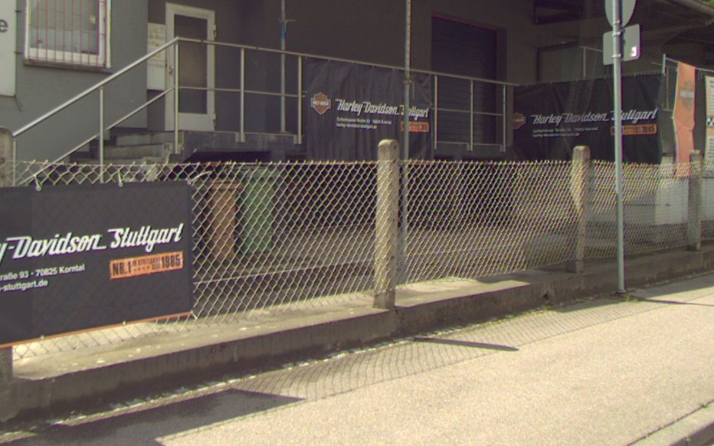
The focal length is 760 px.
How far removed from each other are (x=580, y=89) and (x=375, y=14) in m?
3.66

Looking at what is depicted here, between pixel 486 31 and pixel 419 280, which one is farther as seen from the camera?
pixel 486 31

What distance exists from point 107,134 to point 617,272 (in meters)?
6.37

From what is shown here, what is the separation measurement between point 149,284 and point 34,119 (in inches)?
131

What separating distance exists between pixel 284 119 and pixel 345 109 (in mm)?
1708

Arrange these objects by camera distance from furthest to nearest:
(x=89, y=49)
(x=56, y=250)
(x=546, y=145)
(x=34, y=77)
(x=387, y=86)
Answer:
(x=546, y=145)
(x=387, y=86)
(x=89, y=49)
(x=34, y=77)
(x=56, y=250)

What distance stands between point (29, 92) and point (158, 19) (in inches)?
103

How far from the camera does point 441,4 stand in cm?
1500

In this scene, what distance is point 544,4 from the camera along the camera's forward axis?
17814 millimetres

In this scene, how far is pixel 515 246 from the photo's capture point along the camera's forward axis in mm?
10867

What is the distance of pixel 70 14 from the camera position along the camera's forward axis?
9.45 metres

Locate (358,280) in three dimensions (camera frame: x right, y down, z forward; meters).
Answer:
(-0.01, 0.54, 7.65)

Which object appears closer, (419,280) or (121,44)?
(419,280)

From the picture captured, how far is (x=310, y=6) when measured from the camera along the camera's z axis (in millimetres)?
12426

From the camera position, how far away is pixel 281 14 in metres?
10.1

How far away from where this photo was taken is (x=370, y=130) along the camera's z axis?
36.4ft

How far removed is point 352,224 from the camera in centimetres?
1328

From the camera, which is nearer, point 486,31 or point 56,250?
point 56,250

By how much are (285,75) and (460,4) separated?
500cm

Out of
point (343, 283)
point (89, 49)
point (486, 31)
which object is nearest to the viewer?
point (343, 283)

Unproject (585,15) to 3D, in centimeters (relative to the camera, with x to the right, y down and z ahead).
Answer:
(552, -491, 1931)

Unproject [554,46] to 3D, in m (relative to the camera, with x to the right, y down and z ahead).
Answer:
(4.46, -3.92, 18.08)

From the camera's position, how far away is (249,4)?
12.0 metres
